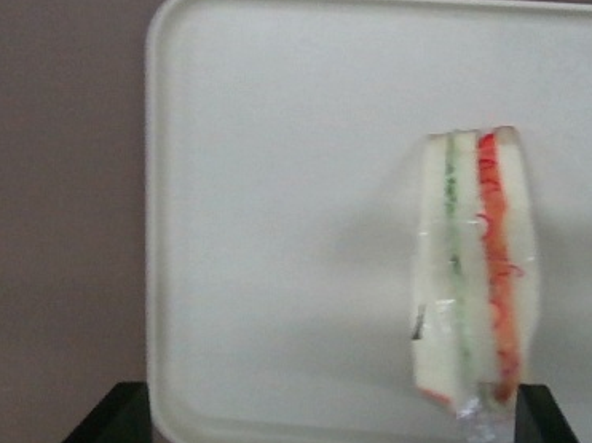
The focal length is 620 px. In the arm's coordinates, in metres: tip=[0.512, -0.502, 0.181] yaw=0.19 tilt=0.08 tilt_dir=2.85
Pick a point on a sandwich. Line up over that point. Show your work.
Sandwich: pixel (471, 274)
Spot straight below the gripper: (383, 246)
Gap right in the picture ≈ 0.046 m
Gap up in the picture ≈ -0.007 m
Picture right, in the arm's axes = (cos(yaw), sin(yaw)) = (cos(0.19), sin(0.19)) = (0.982, 0.189)
Picture up, in the arm's axes = (-sin(yaw), cos(yaw)) = (-0.189, 0.982)
Move = gap right * picture right + gap up * picture up = 0.046 * (0.982, 0.189) + (-0.007) * (-0.189, 0.982) = (0.046, 0.002) m
New position = tip + move = (0.512, -0.502) + (0.046, 0.002) = (0.558, -0.500) m
Distance to move = sqrt(0.046^2 + 0.002^2) = 0.046 m
Lined up before the move (within 0.02 m)? 0.046 >= 0.02, so no
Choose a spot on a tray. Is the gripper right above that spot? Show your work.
Tray: pixel (268, 201)
Spot straight below the gripper: (383, 246)
Gap right in the picture ≈ -0.062 m
Gap up in the picture ≈ 0.025 m
Picture right, in the arm's axes = (cos(yaw), sin(yaw)) = (cos(0.19), sin(0.19)) = (0.982, 0.189)
Picture up, in the arm's axes = (-sin(yaw), cos(yaw)) = (-0.189, 0.982)
Move = gap right * picture right + gap up * picture up = -0.062 * (0.982, 0.189) + 0.025 * (-0.189, 0.982) = (-0.066, 0.013) m
New position = tip + move = (0.512, -0.502) + (-0.066, 0.013) = (0.446, -0.489) m
Distance to move = sqrt((-0.066)^2 + 0.013^2) = 0.067 m
Lined up (within 0.02 m)? 0.067 >= 0.02, so no
